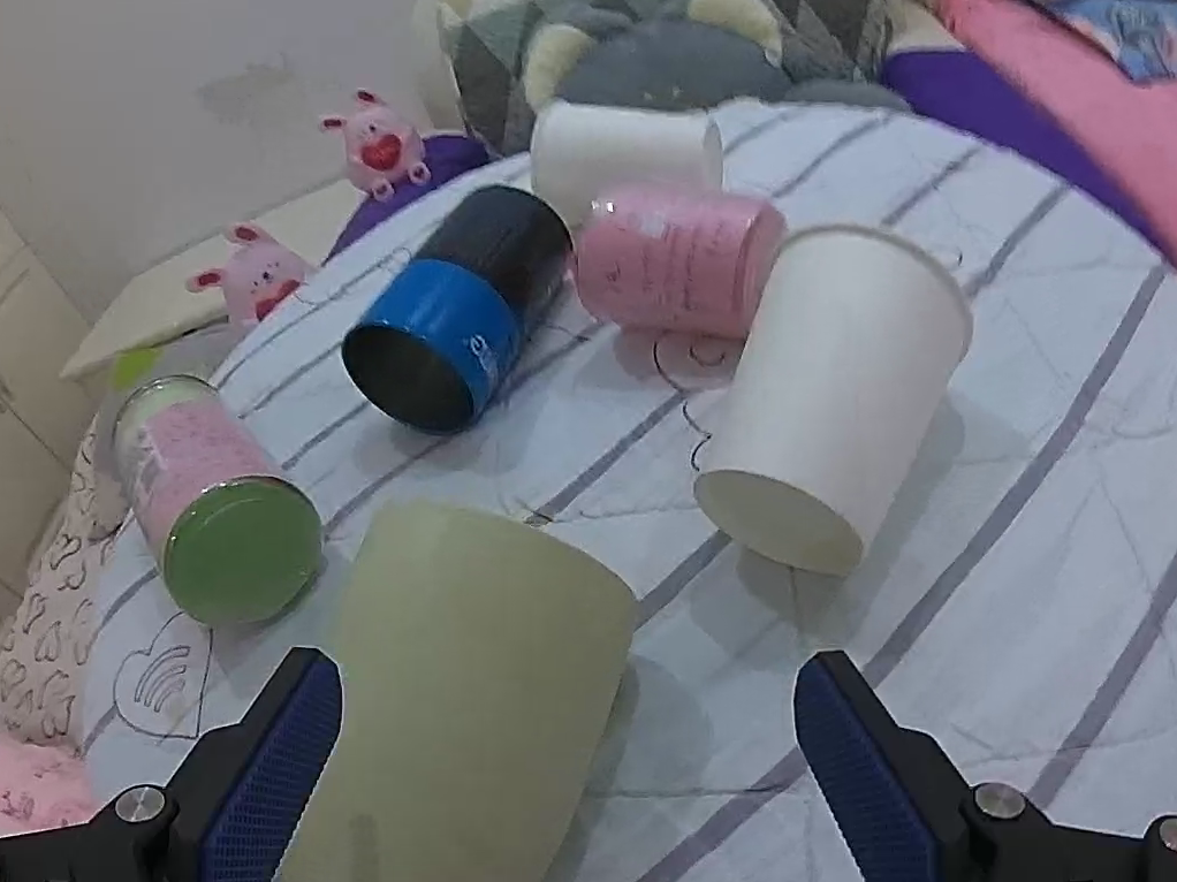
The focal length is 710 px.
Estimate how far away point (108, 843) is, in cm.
6.2
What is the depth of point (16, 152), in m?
1.256
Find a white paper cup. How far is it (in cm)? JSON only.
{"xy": [832, 402], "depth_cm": 17.4}
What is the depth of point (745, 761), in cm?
17.2
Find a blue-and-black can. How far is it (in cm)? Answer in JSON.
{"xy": [452, 321], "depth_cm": 26.8}
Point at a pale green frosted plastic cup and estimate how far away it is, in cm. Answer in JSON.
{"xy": [463, 736], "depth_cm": 14.4}
